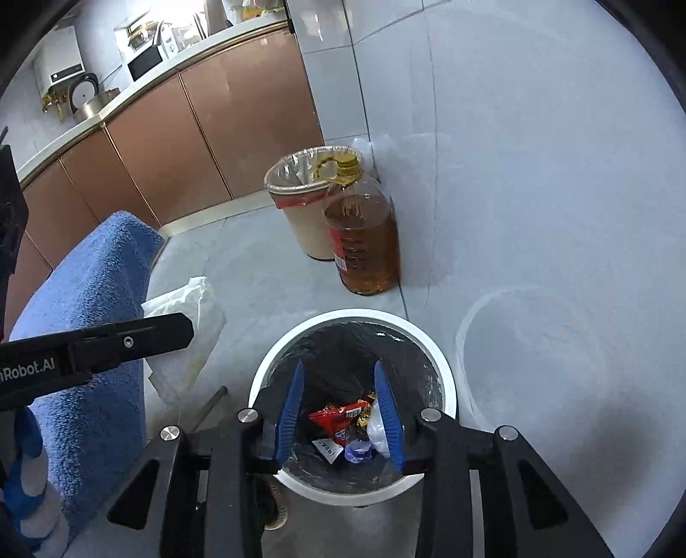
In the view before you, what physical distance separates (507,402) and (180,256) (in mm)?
1228

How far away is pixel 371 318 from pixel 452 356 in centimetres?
11.9

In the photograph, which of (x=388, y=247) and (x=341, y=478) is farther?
(x=388, y=247)

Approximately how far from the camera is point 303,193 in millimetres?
590

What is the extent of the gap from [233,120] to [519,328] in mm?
1053

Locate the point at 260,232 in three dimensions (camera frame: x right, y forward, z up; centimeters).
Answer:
(-30.8, 98.1, 25.7)

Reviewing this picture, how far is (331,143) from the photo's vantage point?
736 millimetres

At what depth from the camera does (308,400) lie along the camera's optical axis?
407 millimetres

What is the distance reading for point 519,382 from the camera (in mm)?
131

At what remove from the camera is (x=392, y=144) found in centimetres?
39.5

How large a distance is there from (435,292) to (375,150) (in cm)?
49.2

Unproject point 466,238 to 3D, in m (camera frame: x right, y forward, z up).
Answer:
(0.103, 0.191, 0.048)

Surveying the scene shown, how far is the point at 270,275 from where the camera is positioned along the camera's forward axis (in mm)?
826

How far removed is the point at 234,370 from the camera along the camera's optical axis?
63.6 centimetres

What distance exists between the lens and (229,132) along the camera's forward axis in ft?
2.619

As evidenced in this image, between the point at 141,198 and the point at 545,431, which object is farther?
the point at 141,198

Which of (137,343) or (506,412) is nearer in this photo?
(137,343)
